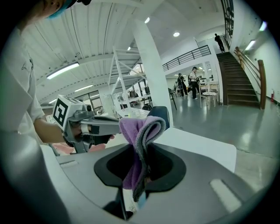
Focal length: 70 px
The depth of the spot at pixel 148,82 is 1053 millimeters.
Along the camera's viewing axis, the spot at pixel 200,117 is 1269 millimeters out.
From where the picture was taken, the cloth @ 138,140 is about 92 millimeters away.
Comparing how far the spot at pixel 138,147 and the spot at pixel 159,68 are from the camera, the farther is the spot at pixel 159,68.
